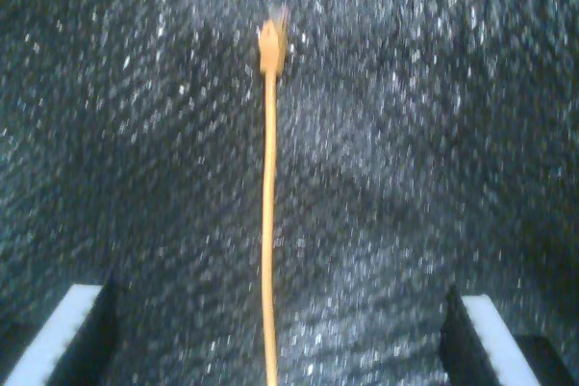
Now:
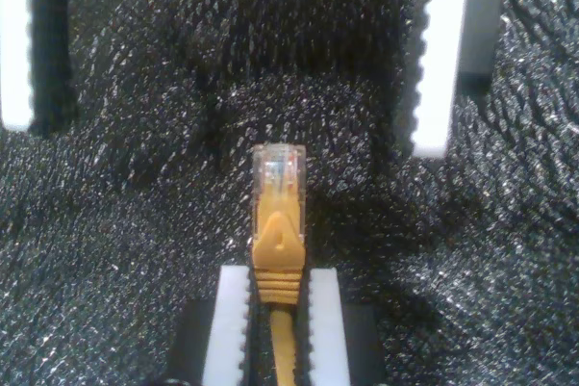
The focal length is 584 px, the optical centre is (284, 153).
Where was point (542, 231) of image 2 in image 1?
[519, 61]
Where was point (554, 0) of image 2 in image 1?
out of view
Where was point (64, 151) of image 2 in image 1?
out of view
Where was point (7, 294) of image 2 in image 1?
out of view
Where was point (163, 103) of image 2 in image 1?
out of view
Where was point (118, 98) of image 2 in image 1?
out of view
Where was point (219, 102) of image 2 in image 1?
out of view
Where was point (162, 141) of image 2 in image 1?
out of view
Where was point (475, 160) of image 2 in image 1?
out of view
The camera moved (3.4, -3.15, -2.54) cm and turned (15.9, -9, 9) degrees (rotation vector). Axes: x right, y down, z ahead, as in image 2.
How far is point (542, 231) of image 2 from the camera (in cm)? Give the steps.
Match in image 1: (519, 61)
Lens distortion: small
Corrected for the turn = (519, 61) rotated by (-15.9, 9, -9) degrees = (623, 177)
Disparity in x = 623 − 542 = 81 px
Pixels from centre = 623 − 284 = 339 px
Depth = (focal length × move right − pixels from centre × move ahead) ÷ disparity = (584 × 3.4 − 339 × (-2.54)) ÷ 81 = (1985.6 − (-861.06)) ÷ 81 = 2846.66 ÷ 81 = 35.1 cm
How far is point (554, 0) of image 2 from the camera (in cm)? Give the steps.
Match in image 1: out of view, so can't triangulate
Estimated depth ≈ 38.2 cm
